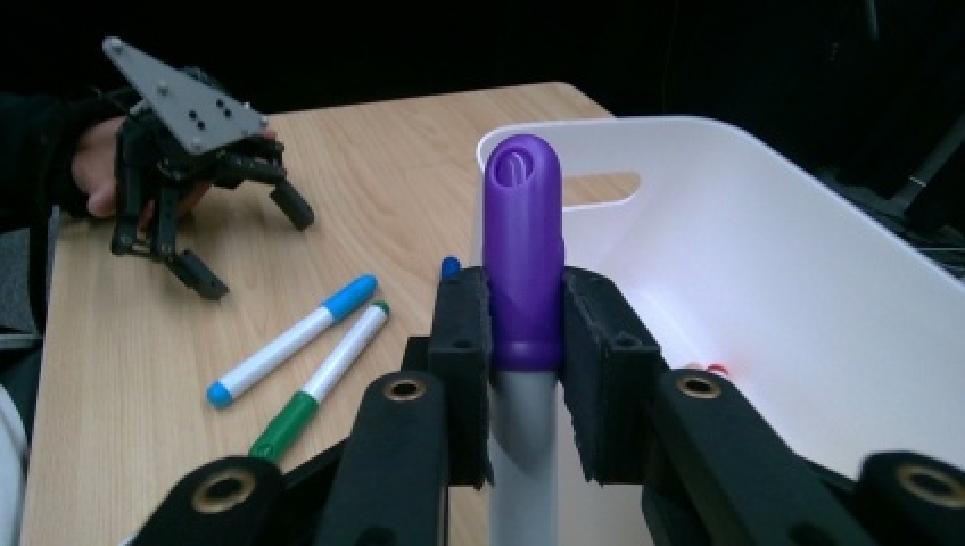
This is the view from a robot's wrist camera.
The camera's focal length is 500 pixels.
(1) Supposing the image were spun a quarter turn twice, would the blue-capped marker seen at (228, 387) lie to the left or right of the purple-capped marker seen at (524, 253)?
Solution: right
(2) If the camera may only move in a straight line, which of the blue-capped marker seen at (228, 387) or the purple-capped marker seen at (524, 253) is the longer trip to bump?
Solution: the blue-capped marker
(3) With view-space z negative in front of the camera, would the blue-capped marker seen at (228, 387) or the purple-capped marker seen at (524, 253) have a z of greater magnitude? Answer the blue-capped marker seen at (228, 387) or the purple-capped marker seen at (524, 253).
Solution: the blue-capped marker
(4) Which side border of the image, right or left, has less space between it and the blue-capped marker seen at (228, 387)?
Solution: left
